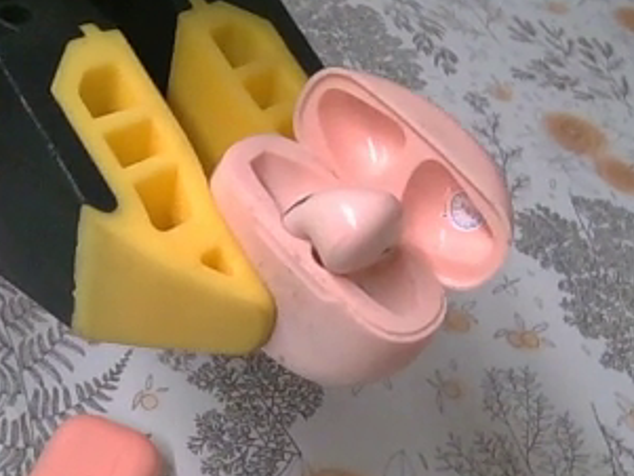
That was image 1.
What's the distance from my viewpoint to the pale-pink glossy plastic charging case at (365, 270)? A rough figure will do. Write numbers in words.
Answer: One hundred forty-two millimetres
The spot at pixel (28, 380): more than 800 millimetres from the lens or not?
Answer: No
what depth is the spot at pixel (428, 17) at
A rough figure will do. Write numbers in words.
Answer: Six hundred twenty-one millimetres
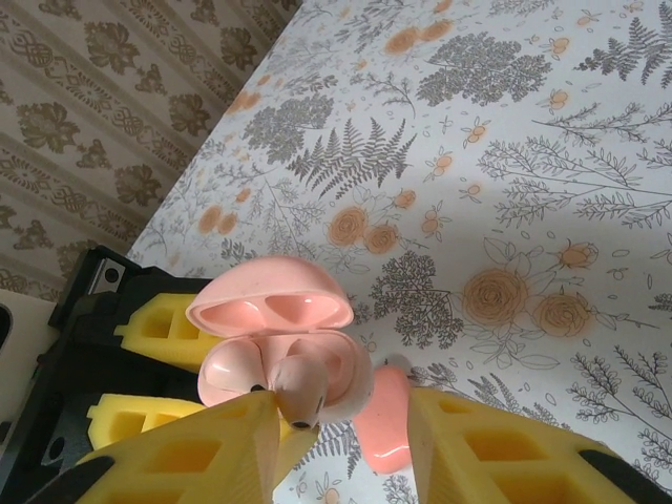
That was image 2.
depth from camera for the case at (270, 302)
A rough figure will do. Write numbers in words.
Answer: One hundred five millimetres
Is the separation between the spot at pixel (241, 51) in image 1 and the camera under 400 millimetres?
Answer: Yes
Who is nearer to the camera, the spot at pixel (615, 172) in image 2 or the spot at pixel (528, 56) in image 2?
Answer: The spot at pixel (615, 172) in image 2
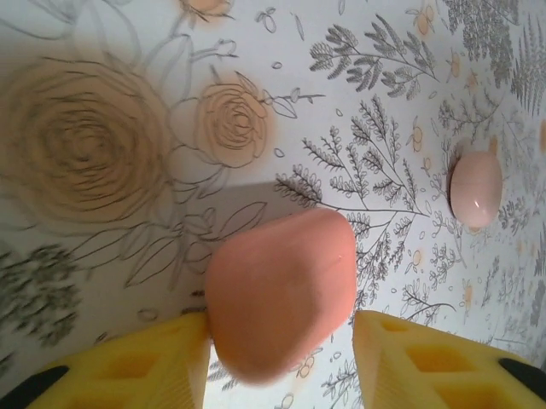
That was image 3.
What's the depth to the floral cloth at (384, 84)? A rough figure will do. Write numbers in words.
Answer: One hundred fifty-eight millimetres
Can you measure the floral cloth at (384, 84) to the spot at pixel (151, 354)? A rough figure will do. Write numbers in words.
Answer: One hundred forty-nine millimetres
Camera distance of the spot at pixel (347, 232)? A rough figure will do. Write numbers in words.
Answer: One hundred ten millimetres
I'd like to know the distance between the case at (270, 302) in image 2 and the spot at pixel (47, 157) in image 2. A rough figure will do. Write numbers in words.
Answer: Six hundred eleven millimetres
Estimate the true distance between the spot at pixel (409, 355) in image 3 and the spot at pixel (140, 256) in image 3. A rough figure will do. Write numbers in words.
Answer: Sixty-nine millimetres
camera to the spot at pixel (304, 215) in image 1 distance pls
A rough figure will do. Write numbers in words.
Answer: One hundred thirty-seven millimetres
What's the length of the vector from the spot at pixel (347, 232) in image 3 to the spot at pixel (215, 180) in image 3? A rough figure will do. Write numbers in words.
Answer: Forty-six millimetres
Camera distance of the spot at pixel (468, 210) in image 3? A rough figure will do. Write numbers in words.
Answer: Two hundred seven millimetres
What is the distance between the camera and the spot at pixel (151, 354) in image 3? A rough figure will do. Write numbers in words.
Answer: Sixty-five millimetres
